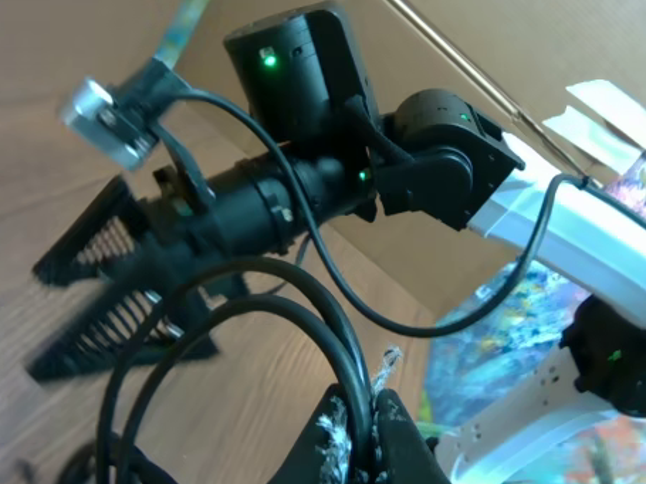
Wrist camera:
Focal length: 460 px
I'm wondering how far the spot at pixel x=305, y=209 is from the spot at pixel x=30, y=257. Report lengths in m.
approximately 0.442 metres
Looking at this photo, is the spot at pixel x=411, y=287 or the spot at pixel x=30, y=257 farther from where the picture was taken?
the spot at pixel x=411, y=287
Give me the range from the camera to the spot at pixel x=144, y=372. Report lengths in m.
approximately 0.547 metres
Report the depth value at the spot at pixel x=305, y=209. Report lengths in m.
approximately 0.277 metres
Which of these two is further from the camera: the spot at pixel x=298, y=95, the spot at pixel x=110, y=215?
the spot at pixel x=110, y=215
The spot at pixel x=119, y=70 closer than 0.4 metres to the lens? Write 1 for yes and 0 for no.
0
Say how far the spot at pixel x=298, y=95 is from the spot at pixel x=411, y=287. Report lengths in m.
approximately 0.824 metres
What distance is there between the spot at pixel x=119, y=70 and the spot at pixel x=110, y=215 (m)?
approximately 0.701 metres
